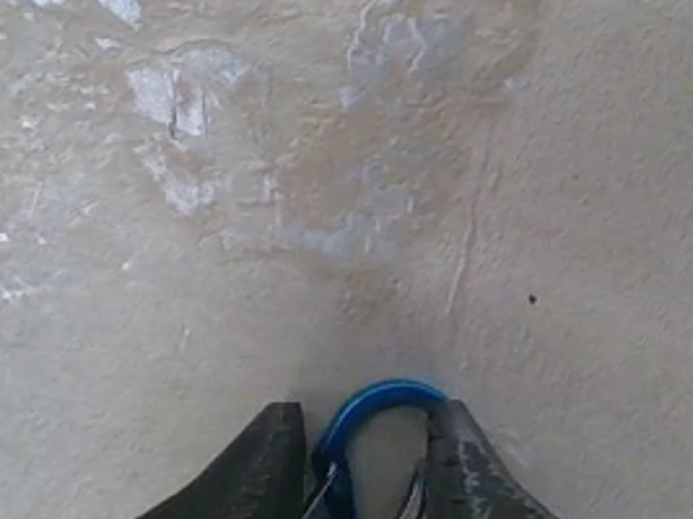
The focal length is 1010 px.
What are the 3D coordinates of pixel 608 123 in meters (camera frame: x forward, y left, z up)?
(0.153, -0.040, 0.021)

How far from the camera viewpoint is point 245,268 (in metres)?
0.152

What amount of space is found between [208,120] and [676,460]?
0.090 metres

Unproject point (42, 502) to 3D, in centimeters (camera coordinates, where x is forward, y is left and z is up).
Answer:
(15.3, 4.5, -3.6)

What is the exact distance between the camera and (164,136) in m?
0.149

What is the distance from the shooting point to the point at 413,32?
150 mm

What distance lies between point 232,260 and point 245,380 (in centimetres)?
1.8

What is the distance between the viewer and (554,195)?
15.3 centimetres

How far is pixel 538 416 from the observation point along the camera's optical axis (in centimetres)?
15.6

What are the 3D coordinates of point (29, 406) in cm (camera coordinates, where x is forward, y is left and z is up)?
(15.2, 4.6, -2.1)

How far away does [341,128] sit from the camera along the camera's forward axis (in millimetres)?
151

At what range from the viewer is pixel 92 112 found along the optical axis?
0.149 meters

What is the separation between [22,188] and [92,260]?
0.047 ft

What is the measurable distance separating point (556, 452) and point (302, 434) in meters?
0.040

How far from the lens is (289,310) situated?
0.152 m

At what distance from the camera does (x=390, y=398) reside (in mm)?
154

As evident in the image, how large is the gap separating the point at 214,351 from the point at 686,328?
7.3cm
